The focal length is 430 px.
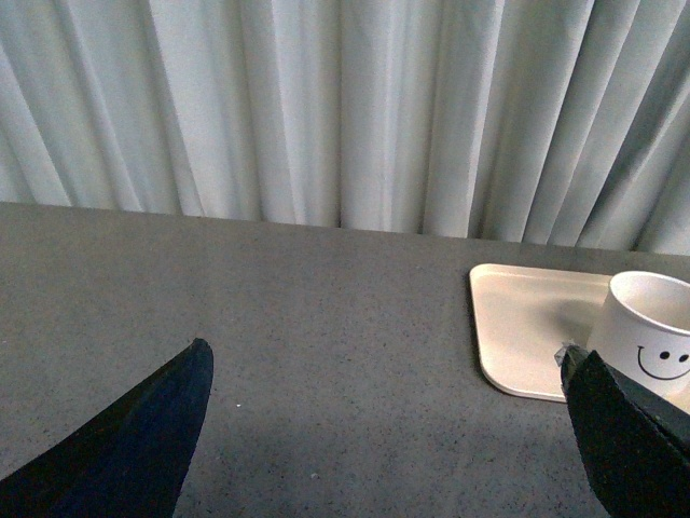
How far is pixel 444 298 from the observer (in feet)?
1.730

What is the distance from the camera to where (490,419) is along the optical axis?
37.2 cm

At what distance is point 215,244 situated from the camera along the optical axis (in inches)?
25.29

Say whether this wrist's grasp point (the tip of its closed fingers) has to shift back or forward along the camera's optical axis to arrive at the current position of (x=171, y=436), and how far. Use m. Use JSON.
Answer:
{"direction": "back", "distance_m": 0.020}

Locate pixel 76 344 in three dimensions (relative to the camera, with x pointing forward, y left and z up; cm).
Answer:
(44.6, 28.1, -8.3)

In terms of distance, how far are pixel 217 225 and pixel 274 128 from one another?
19.3cm

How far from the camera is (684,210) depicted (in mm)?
586

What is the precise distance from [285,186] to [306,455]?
0.422 m

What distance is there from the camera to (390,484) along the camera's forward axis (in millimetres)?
321

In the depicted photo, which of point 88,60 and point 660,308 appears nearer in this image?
point 660,308

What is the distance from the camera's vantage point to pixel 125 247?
631 mm

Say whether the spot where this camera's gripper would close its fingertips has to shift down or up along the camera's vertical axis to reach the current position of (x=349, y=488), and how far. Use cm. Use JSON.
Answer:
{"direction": "down", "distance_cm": 14.4}

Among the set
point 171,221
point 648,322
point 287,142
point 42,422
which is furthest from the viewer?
point 171,221

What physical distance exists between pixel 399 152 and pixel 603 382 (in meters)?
0.573

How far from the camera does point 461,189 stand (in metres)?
0.610

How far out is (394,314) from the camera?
49.8 centimetres

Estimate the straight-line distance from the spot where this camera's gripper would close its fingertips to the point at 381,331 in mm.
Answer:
374

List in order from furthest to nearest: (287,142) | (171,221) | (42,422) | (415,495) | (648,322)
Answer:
(171,221), (287,142), (42,422), (648,322), (415,495)

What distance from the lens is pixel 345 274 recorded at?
573 mm

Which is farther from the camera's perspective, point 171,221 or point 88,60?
point 171,221

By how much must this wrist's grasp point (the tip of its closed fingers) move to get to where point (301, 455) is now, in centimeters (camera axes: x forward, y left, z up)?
(23.8, 4.3, -13.0)

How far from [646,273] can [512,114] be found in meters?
0.285

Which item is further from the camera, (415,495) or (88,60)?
(88,60)

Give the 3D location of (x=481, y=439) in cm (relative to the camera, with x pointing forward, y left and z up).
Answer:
(35.5, -11.3, -14.4)

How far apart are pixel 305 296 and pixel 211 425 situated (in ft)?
0.667

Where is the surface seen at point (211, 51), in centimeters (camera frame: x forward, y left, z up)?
(58.4, 18.1, 29.2)

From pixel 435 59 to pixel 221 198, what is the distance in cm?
38.5
